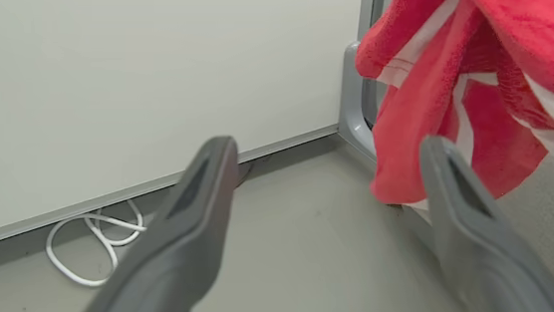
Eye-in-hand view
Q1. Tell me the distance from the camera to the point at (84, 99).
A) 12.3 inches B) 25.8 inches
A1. B)

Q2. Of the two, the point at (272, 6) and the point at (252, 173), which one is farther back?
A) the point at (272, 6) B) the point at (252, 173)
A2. B)

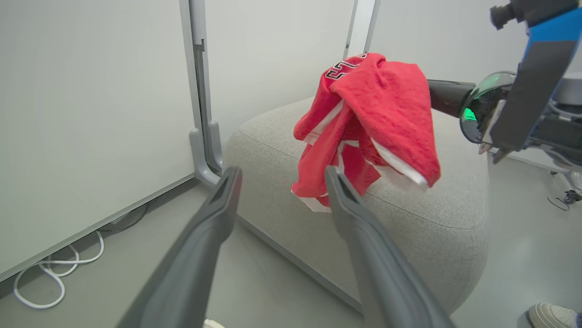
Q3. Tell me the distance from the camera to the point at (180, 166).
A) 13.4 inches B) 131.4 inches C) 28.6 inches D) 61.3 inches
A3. C)

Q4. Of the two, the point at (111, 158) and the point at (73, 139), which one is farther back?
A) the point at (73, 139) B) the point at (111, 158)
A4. B)

